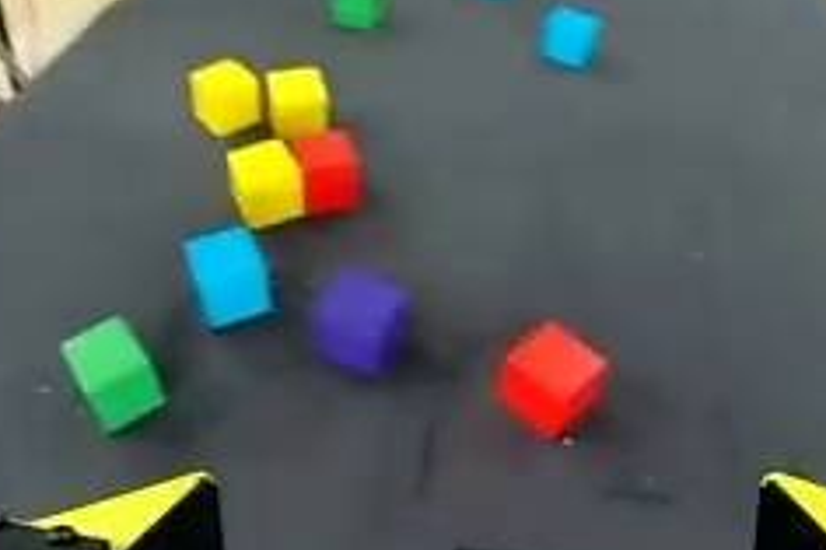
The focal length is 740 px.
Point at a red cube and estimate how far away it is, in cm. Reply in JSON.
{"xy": [554, 376], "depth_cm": 28.9}
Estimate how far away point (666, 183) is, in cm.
43.3
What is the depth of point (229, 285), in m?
0.305
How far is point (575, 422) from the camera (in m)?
0.302
